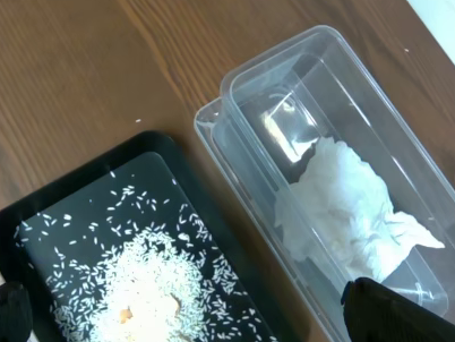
How much space is there between your fingertips and the black tray at (77,196)? (Unit: centimetres) Answer: 29.4
